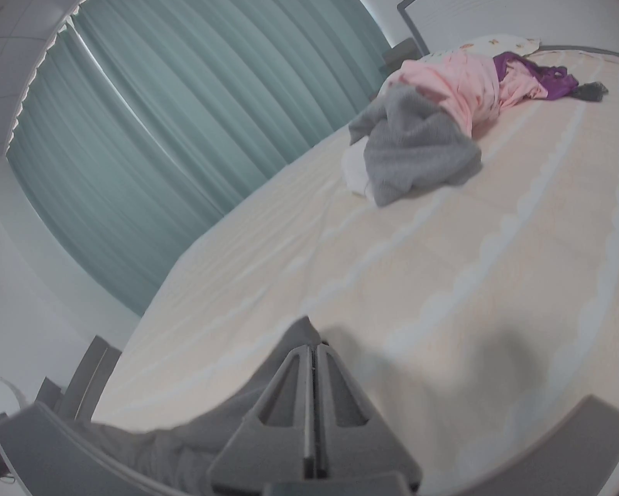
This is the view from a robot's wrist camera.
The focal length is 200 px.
Operator: Is pixel (338, 127) more than 200 centimeters from where the picture was taken? Yes or no?
Robot: no
Operator: Which is nearer in depth, pixel (208, 384) or pixel (276, 230)? Reply in plain English.
Robot: Pixel (208, 384) is in front.
Operator: What distance separates pixel (407, 97) from the camera? [cm] Reply in plain English.
Robot: I'd estimate 17.2 centimeters.
Operator: For my depth test, please say which of pixel (460, 154) and pixel (425, 286) is the farther object. Reply in plain English.
Robot: My answer is pixel (460, 154).
Operator: Looking at this photo, what's the depth of pixel (377, 343)? [cm] Reply in plain English.
Robot: 11.7 centimeters from the camera.
